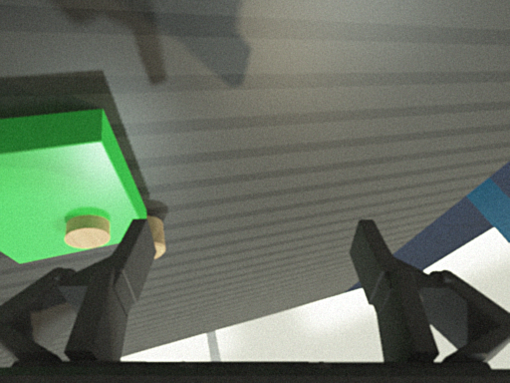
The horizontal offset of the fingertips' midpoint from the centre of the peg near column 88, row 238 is 91 mm.
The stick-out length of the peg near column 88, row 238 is 9 mm.
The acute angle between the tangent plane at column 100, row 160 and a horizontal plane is 0°.
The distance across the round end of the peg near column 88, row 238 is 22 mm.
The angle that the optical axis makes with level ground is 34°.
